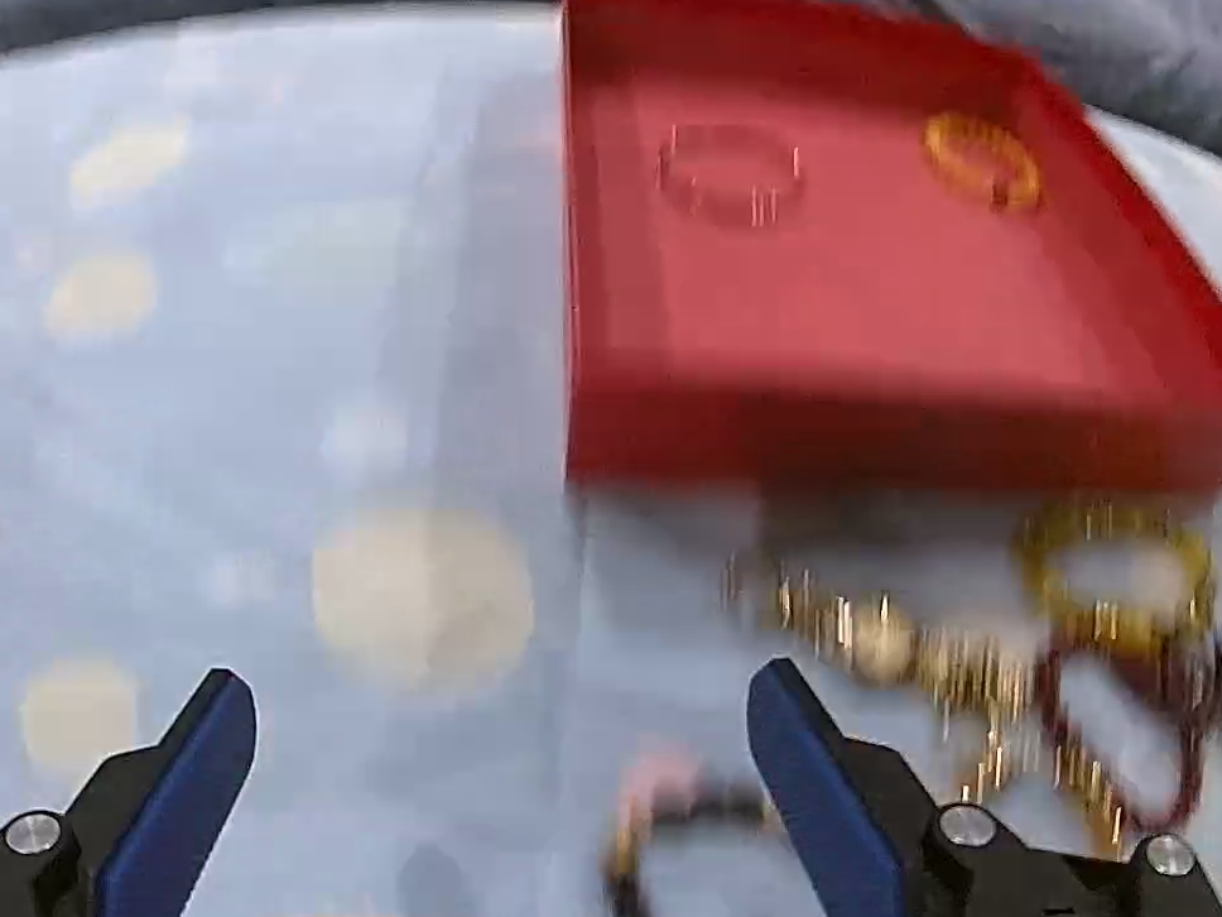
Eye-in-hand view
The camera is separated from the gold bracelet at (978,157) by thirty centimetres.
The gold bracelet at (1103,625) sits sixteen centimetres from the camera.
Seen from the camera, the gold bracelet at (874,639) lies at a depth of seventeen centimetres.
